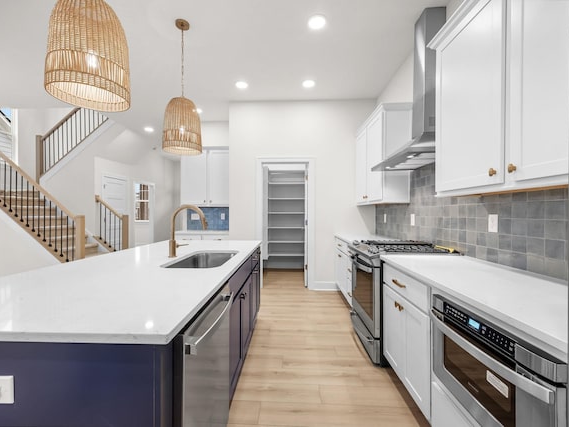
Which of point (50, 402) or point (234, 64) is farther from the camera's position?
point (234, 64)

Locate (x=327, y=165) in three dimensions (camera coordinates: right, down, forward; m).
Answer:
(0.68, -0.77, 4.53)

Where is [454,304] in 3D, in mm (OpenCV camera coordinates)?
(746, 400, 1268)

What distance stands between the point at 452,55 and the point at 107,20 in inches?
75.9

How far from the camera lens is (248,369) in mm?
2241

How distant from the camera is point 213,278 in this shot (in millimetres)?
1376

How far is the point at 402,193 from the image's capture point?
3228mm

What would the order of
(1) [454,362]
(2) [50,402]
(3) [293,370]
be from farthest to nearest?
(3) [293,370]
(1) [454,362]
(2) [50,402]

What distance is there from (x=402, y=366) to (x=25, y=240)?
6041 mm

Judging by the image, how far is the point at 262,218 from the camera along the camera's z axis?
15.1 ft

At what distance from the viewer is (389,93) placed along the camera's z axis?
153 inches

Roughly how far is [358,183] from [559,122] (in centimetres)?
317

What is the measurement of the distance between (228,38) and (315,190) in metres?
2.42

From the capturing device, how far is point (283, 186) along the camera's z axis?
6.33 metres

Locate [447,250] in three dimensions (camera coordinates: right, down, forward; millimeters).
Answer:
(1290, 293, 2285)

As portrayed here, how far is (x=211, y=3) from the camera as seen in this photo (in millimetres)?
2428

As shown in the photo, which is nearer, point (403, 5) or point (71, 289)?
point (71, 289)

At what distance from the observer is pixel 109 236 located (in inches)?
262

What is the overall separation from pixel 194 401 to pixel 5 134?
777 cm

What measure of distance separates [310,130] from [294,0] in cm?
220

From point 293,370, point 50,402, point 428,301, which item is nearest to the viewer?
point 50,402

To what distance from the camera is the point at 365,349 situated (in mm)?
2543
